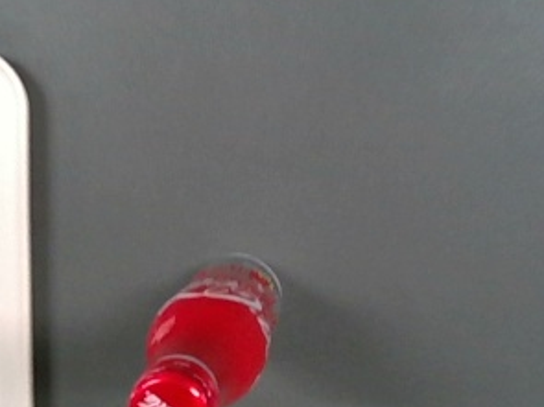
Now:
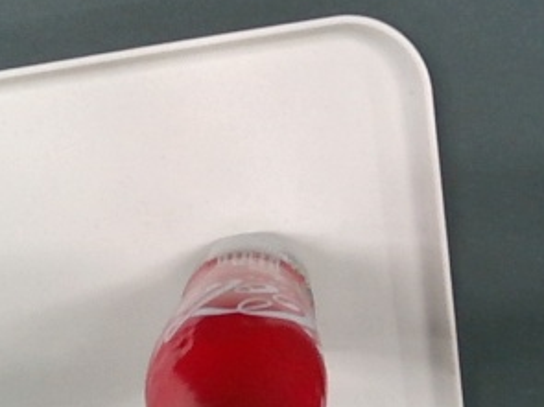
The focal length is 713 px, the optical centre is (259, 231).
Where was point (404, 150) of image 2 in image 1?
[13, 152]
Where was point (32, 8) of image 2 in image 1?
out of view
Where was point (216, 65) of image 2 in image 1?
out of view
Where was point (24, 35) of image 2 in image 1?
out of view
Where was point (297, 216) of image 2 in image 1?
out of view
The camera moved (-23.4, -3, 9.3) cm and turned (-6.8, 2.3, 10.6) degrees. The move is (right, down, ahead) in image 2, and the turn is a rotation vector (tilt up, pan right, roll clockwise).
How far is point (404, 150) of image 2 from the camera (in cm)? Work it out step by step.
Same point in image 1: (13, 152)
Lens distortion: small
With the camera's turn undone = (13, 152) rotated by (6.8, -2.3, -10.6) degrees = (-43, 115)
Shift in x = -43 - 404 = -447 px
Pixels from centre = -43 - 259 = -302 px
Depth = (focal length * move right - pixels from centre * move ahead) / shift = (713 * (-23.4) - (-302) * 9.3) / (-447) = (-16684.2 - (-2808.6)) / (-447) = -13875.6 / (-447) = 31.0 cm
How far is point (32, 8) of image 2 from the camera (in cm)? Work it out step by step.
Same point in image 1: out of view, so can't triangulate
Estimated depth ~ 29.7 cm
